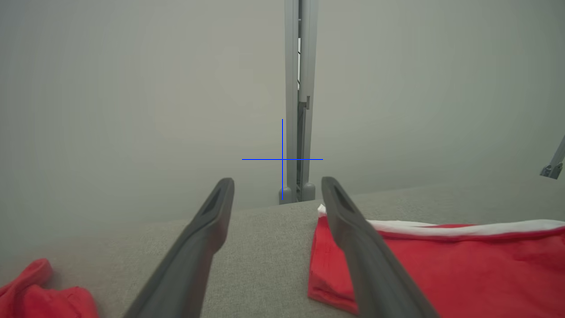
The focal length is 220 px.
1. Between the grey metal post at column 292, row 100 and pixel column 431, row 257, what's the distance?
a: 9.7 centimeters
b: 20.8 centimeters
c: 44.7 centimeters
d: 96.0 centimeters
c
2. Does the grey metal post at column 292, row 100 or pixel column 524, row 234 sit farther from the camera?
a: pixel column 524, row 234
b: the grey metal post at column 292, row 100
b
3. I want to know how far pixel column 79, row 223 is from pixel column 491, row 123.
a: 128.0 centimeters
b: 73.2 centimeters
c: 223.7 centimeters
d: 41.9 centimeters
a
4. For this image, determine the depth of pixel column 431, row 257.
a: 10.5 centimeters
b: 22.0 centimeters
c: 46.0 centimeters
b
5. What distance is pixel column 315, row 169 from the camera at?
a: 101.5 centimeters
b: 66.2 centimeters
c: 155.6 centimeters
b
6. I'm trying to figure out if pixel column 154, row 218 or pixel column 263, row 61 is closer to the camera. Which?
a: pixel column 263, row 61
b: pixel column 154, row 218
a
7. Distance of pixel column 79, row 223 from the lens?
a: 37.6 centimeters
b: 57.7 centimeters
b
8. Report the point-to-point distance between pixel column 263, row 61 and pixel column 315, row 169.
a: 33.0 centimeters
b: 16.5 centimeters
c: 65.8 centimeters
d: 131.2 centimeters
a
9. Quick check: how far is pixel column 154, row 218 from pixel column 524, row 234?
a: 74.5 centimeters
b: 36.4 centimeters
a
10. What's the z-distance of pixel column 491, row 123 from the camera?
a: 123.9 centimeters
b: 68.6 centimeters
b
